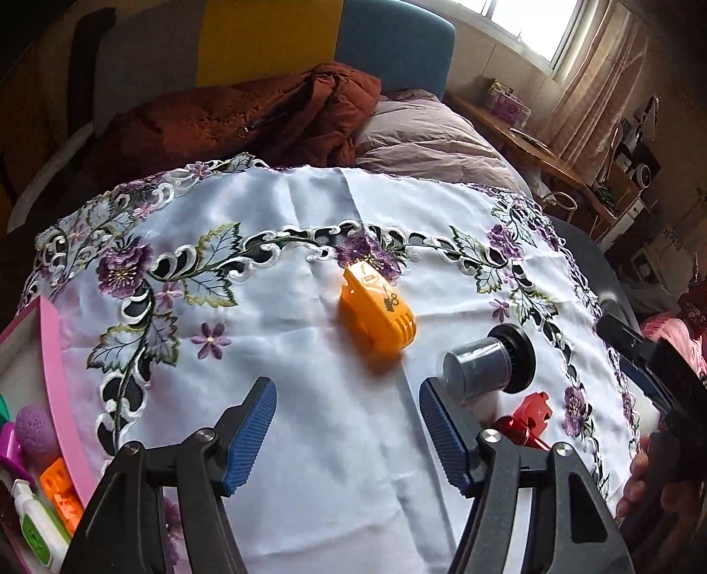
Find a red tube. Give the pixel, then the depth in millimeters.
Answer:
[515, 430], 163 millimeters

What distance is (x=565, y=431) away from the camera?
7.53 inches

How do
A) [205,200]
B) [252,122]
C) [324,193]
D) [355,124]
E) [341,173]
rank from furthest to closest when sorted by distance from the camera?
[355,124] → [252,122] → [341,173] → [324,193] → [205,200]

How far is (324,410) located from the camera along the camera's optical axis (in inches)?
6.57

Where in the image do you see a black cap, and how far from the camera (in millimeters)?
[521,358], 169 millimeters

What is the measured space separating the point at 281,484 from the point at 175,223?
0.242m

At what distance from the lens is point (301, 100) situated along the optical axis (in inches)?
16.27

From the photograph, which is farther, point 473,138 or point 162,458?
point 473,138

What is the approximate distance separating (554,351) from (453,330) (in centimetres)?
14.9

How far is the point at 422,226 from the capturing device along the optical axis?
28.8 centimetres

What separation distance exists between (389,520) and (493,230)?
1.161 ft

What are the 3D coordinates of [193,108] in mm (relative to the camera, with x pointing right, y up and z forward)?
(-340, 442, 406)

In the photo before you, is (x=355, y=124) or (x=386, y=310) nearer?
(x=386, y=310)

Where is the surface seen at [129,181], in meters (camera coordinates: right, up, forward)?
(-0.396, 0.231, 0.333)

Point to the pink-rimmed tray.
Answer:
(58,375)

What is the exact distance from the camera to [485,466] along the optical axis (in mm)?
62

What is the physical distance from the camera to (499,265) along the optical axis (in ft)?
0.953

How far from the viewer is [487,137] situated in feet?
2.337

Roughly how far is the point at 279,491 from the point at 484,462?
4.93 inches

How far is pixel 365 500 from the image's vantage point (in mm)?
140
